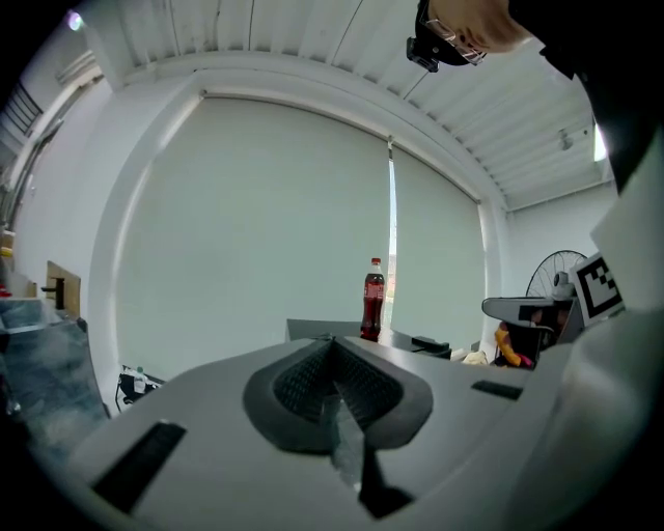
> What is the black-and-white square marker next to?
The round fan
> How far is the point at (x=274, y=333) from the bottle near (x=372, y=301)? (Unit: centimetres) Number only.
58.4
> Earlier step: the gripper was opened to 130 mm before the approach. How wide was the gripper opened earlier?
130 mm
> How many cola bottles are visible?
There is one cola bottle.
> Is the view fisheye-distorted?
Yes
